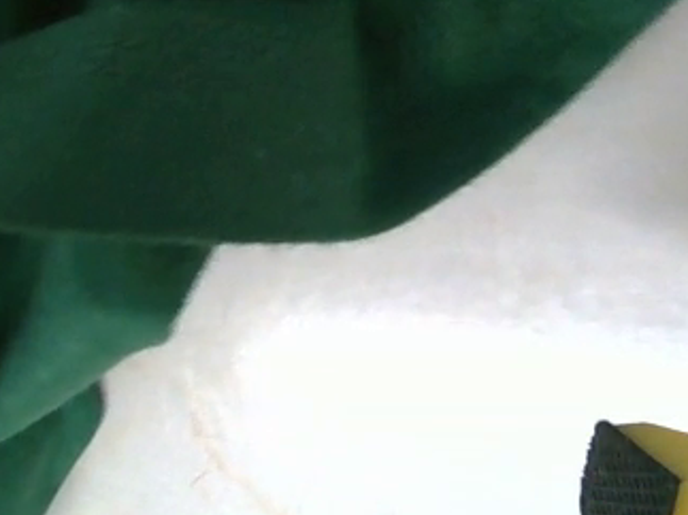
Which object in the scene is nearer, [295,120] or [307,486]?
[295,120]

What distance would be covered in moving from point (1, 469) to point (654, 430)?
14.0 cm

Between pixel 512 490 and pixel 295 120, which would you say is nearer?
pixel 295 120

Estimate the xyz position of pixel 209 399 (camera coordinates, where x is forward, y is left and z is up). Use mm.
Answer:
(173, 28, -29)

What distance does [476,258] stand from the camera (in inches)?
5.37

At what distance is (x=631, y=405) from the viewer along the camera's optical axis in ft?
0.45

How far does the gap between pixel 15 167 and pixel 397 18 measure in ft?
0.17

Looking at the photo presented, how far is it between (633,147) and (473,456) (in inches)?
2.41

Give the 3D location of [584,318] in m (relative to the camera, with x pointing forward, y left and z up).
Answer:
(0.133, -0.036, -0.009)

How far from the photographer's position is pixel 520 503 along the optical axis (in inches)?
5.97

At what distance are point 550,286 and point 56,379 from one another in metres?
0.07

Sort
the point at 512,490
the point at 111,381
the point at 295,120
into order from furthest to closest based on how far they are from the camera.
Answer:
1. the point at 111,381
2. the point at 512,490
3. the point at 295,120

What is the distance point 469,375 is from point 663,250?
38 millimetres

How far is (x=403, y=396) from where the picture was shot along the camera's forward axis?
0.15 m

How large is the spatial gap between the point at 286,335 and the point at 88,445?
0.07 m

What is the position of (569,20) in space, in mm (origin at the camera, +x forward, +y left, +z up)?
(113, -30, 32)

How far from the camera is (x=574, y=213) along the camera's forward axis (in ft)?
0.42

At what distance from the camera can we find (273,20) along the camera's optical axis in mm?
92

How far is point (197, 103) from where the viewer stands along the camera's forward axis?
0.289 feet

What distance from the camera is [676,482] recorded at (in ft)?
0.27

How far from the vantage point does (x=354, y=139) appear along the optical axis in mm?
97

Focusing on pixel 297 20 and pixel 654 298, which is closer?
pixel 297 20

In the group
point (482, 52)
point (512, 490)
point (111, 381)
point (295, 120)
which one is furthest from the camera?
point (111, 381)
